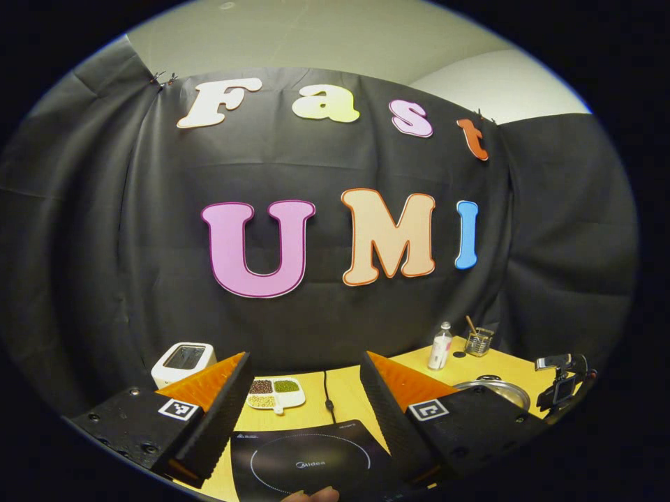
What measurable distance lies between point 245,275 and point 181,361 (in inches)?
12.25

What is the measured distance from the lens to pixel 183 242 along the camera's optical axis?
0.508 metres

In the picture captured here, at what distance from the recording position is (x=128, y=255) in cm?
43.2

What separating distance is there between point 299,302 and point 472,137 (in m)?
1.103

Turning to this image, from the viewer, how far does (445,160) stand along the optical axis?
71.8 centimetres

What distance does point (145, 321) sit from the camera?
0.444 m

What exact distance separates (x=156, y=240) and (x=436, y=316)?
0.988m

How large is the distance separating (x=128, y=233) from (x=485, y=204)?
132.1 cm

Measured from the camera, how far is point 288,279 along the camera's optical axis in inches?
23.05

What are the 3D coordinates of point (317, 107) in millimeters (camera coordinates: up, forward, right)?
(544, 599, -39)

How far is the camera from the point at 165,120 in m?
0.471

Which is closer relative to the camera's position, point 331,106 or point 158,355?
point 158,355

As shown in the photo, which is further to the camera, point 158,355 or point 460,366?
point 460,366

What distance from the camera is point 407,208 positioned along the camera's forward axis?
0.655 metres

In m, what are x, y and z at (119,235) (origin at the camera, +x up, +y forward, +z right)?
(0.056, 0.409, -0.607)

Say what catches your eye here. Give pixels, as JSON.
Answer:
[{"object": "cooktop", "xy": [308, 461]}]

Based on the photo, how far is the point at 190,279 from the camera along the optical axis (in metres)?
0.518

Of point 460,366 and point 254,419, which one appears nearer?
point 254,419
